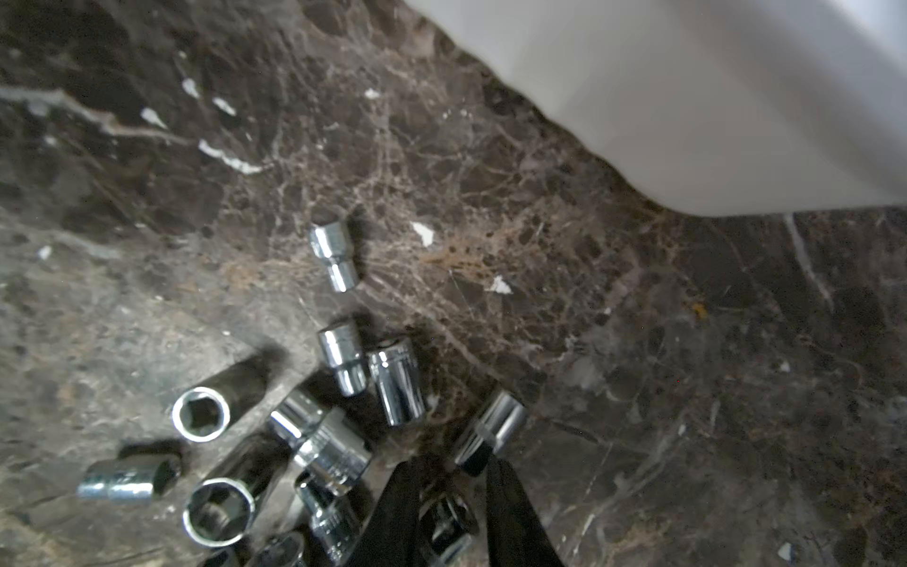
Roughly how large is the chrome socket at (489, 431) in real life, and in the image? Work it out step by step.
True span ≈ 2.6 cm
Edge pixels: (460, 467), (516, 399)
Apparent span = √((516 - 460)² + (467 - 399)²) = 88 px
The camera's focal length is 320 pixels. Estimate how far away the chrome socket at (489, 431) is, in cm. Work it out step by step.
Distance = focal length × true span / apparent span = 320 × 2.6 / 88 = 9.5 cm
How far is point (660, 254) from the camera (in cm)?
10.7
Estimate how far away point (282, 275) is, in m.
0.095
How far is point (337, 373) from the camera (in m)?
0.091
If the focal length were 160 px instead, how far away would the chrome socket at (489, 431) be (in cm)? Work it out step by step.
Distance = focal length × true span / apparent span = 160 × 2.6 / 88 = 4.7 cm
